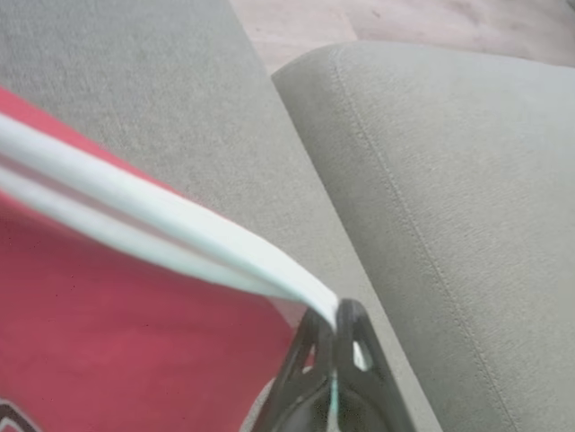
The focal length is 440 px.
Looking at this photo, what's the depth of pixel column 573, row 252? Answer in a sentence.
Pixel column 573, row 252 has a depth from the camera of 523 millimetres.

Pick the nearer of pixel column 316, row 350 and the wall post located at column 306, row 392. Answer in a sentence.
I can't see the wall post here.

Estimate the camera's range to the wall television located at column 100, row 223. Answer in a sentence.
I can't spot any wall television.

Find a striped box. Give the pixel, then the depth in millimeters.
I don't see a striped box.

Does the pale grey rounded cushion located at column 518, row 216 lie beyond 1000 millimetres of the camera? Yes or no?
no

